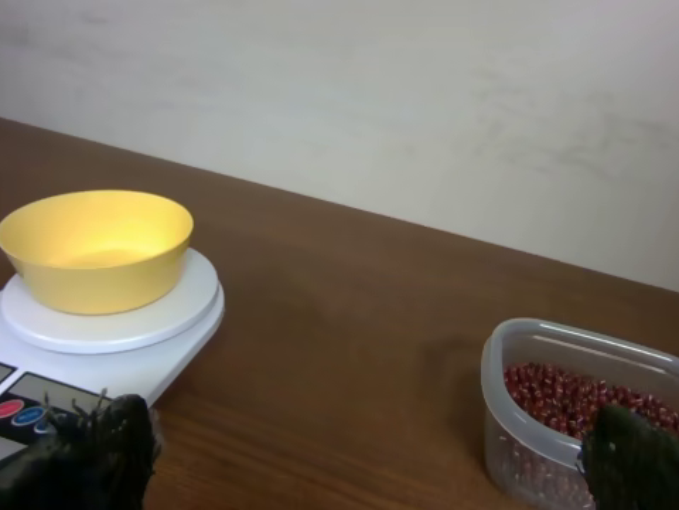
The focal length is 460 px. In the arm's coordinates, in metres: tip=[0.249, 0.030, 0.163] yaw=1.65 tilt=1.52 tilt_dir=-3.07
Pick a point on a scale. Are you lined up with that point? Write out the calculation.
Scale: pixel (139, 319)
Going straight down, the gripper lands: below the picture
Gap right in the picture: about -0.141 m
Gap up in the picture: about 0.187 m
Picture right, in the arm's axes = (cos(yaw), sin(yaw)) = (cos(1.65), sin(1.65)) = (-0.079, 0.997)
Picture up, in the arm's axes = (-sin(yaw), cos(yaw)) = (-0.997, -0.079)
Move = gap right * picture right + gap up * picture up = -0.141 * (-0.079, 0.997) + 0.187 * (-0.997, -0.079) = (-0.175, -0.155) m
Goal = tip + move = (0.249, 0.030) + (-0.175, -0.155) = (0.074, -0.125) m
Length of the move = sqrt((-0.175)^2 + (-0.155)^2) = 0.234 m
Lined up (within 0.02 m)? 0.234 >= 0.02, so no
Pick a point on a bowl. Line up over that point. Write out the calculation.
Bowl: pixel (94, 250)
Going straight down, the gripper lands: below the picture
Gap right in the picture: about -0.208 m
Gap up in the picture: about 0.257 m
Picture right, in the arm's axes = (cos(yaw), sin(yaw)) = (cos(1.65), sin(1.65)) = (-0.079, 0.997)
Picture up, in the arm's axes = (-sin(yaw), cos(yaw)) = (-0.997, -0.079)
Move = gap right * picture right + gap up * picture up = -0.208 * (-0.079, 0.997) + 0.257 * (-0.997, -0.079) = (-0.240, -0.228) m
Goal = tip + move = (0.249, 0.030) + (-0.240, -0.228) = (0.009, -0.198) m
Length of the move = sqrt((-0.240)^2 + (-0.228)^2) = 0.331 m
Lined up to begin with (within 0.02 m)? 0.331 >= 0.02, so no
